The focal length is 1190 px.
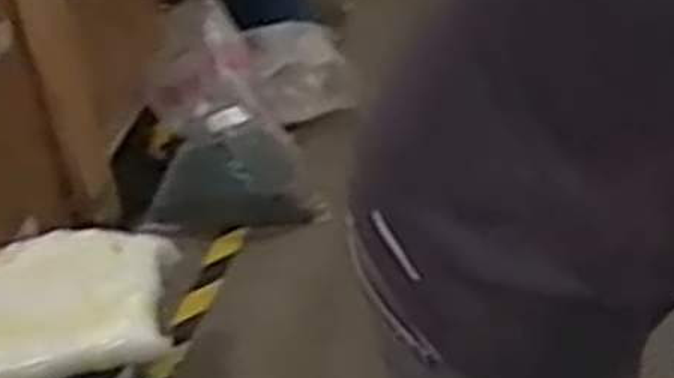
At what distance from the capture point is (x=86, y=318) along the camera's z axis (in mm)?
1717

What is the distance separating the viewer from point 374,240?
0.861m

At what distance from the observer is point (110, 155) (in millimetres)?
2691

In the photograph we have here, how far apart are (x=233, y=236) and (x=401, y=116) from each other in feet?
5.111

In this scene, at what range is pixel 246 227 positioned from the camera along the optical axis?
2.438 metres

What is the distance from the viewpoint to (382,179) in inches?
33.88

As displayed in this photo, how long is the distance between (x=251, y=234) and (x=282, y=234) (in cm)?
6.2

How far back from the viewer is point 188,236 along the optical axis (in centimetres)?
246.7

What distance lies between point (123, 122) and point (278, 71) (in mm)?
356

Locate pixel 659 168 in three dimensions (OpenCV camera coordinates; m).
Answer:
(0.174, -0.012, 0.632)

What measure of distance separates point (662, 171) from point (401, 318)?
11.35 inches

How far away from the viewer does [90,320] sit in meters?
1.719

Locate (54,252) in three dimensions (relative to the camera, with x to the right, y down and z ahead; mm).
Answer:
(-408, 97, 1834)

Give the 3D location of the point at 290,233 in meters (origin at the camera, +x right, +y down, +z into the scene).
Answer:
(-0.090, 0.090, 2.416)

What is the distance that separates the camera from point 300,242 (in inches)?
93.67

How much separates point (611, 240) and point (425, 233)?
0.162 meters

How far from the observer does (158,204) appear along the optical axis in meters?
2.466

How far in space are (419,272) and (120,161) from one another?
1901 mm
